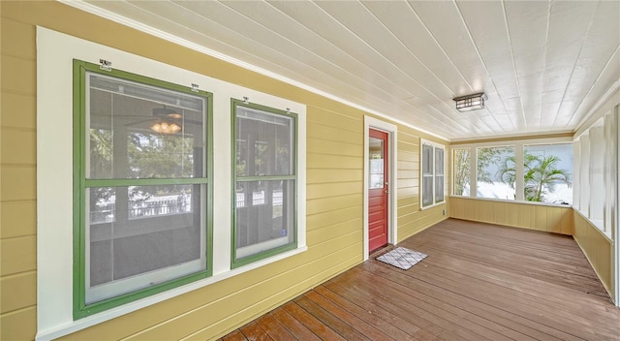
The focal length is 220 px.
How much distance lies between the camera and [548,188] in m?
5.26

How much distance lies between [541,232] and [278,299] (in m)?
6.24

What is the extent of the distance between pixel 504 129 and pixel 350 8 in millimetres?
5361

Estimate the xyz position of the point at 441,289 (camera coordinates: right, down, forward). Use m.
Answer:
(1.53, 1.38, 2.59)

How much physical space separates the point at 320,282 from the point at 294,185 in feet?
4.14

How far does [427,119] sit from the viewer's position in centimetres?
400

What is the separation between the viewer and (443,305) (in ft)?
7.47

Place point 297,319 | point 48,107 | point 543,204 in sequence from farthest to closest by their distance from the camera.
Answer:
point 543,204 → point 297,319 → point 48,107

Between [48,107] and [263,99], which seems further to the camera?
[263,99]

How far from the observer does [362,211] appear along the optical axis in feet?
10.8

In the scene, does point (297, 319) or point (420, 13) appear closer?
point (420, 13)

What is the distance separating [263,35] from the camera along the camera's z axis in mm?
1546

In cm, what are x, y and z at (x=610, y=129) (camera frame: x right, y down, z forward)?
(347, -47, 256)

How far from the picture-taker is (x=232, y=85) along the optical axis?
1.89 m

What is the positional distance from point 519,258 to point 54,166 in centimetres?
545

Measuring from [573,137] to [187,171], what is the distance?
7.34m

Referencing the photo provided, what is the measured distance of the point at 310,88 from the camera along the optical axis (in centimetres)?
252

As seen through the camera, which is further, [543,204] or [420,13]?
[543,204]

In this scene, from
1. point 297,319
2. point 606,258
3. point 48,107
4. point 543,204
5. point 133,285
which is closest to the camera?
point 48,107

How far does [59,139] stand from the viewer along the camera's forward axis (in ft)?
3.95

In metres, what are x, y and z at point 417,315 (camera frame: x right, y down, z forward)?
(1.03, 1.39, 2.13)

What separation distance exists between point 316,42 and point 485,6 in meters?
1.00

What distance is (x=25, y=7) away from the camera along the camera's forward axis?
44.6 inches
